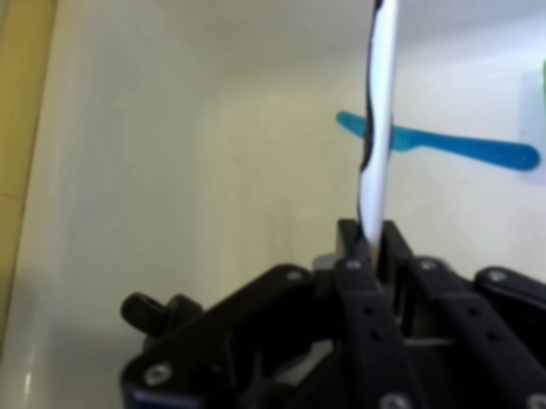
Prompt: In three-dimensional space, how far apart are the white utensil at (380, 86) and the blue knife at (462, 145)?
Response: 25.2 centimetres

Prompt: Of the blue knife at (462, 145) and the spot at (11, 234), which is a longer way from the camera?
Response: the blue knife at (462, 145)

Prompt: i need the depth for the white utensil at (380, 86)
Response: 14.1 centimetres

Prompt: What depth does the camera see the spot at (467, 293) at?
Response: 10.3 centimetres

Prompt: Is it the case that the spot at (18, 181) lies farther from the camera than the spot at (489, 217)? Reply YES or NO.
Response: NO

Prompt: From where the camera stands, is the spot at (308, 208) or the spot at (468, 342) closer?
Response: the spot at (468, 342)

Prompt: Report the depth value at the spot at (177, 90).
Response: 38.5 centimetres

